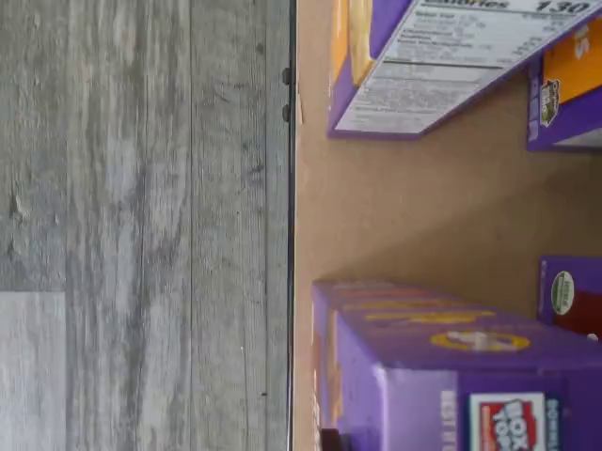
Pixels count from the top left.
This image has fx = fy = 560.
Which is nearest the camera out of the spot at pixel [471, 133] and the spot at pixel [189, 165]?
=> The spot at pixel [471, 133], by the look of it.
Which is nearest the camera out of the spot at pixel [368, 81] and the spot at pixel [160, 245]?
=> The spot at pixel [368, 81], by the look of it.
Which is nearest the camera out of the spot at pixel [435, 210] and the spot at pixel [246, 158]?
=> The spot at pixel [435, 210], by the look of it.
